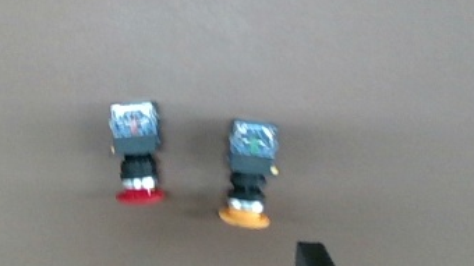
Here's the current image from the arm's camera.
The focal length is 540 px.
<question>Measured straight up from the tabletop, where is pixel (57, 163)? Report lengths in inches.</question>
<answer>around 0.0 inches</answer>
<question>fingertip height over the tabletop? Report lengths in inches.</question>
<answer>around 11.0 inches</answer>
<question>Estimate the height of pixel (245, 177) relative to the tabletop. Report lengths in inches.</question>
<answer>around 1.0 inches</answer>
